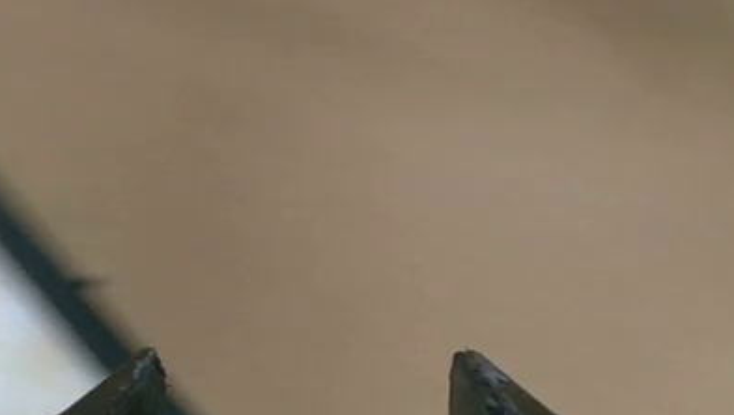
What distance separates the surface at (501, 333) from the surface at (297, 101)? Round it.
Approximately 4 in
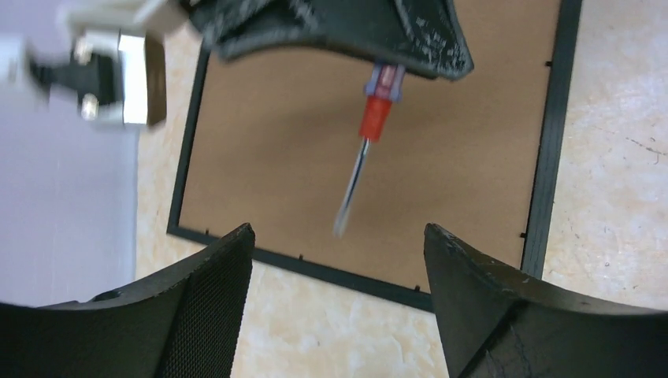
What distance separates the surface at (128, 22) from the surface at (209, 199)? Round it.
Approximately 13 in
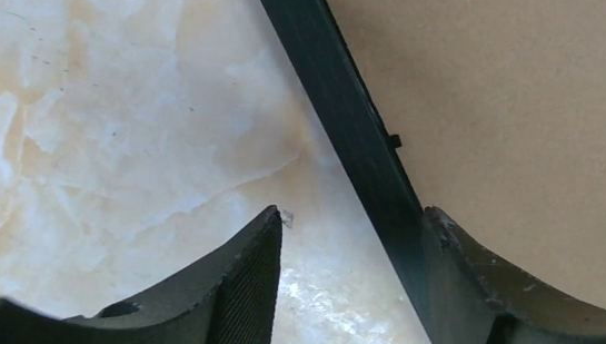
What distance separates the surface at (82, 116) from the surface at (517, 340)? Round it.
Approximately 6 in
